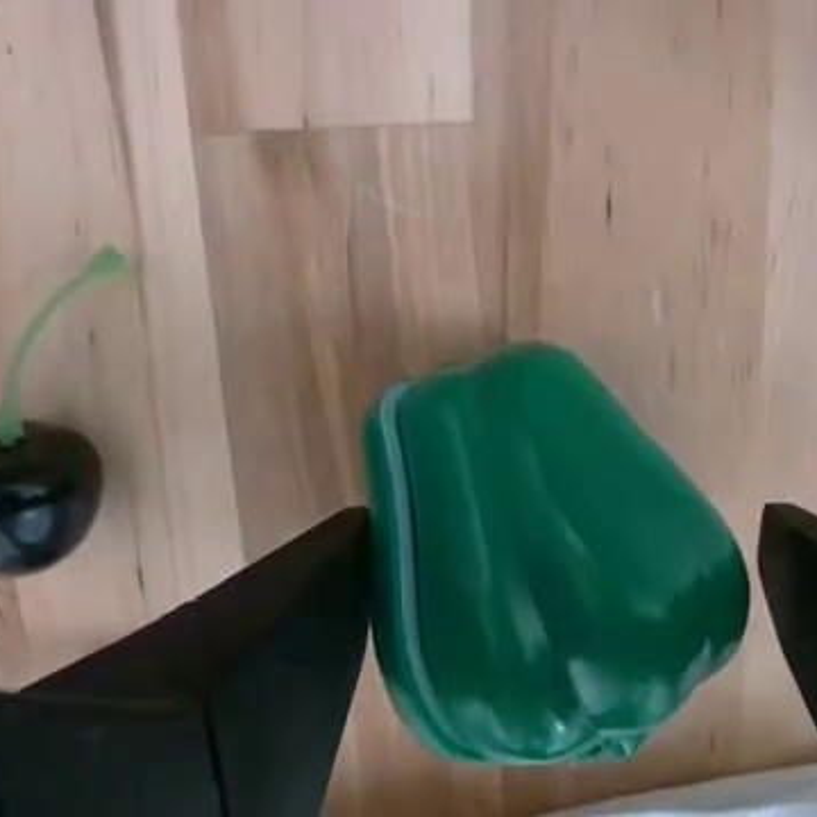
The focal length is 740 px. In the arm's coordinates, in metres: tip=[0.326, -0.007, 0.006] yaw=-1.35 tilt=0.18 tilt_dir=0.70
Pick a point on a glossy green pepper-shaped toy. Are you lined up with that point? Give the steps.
Glossy green pepper-shaped toy: pixel (545, 557)
Going straight down, the gripper lands at: (578, 536)
Gap right in the picture ≈ -0.004 m
Gap up in the picture ≈ 0.004 m
Picture right, in the arm's axes = (cos(yaw), sin(yaw)) = (cos(-1.35), sin(-1.35)) = (0.219, -0.976)
Picture up, in the arm's axes = (-sin(yaw), cos(yaw)) = (0.976, 0.219)
Move = gap right × picture right + gap up × picture up = -0.004 × (0.219, -0.976) + 0.004 × (0.976, 0.219) = (0.003, 0.005) m
New position = tip + move = (0.326, -0.007) + (0.003, 0.005) = (0.329, -0.002) m
Length of the move = √(0.003² + 0.005²) = 0.006 m
Lined up (within 0.02 m)? 0.006 < 0.02, so yes
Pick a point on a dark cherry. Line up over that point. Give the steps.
Dark cherry: pixel (5, 493)
Going straight down, the gripper lands at: (578, 536)
Gap right in the picture ≈ -0.085 m
Gap up in the picture ≈ 0.006 m
Picture right, in the arm's axes = (cos(yaw), sin(yaw)) = (cos(-1.35), sin(-1.35)) = (0.219, -0.976)
Picture up, in the arm's axes = (-sin(yaw), cos(yaw)) = (0.976, 0.219)
Move = gap right × picture right + gap up × picture up = -0.085 × (0.219, -0.976) + 0.006 × (0.976, 0.219) = (-0.013, 0.084) m
New position = tip + move = (0.326, -0.007) + (-0.013, 0.084) = (0.313, 0.077) m
Length of the move = √((-0.013)² + 0.084²) = 0.085 m
Lined up before the move (within 0.02 m)? 0.085 ≥ 0.02, so no
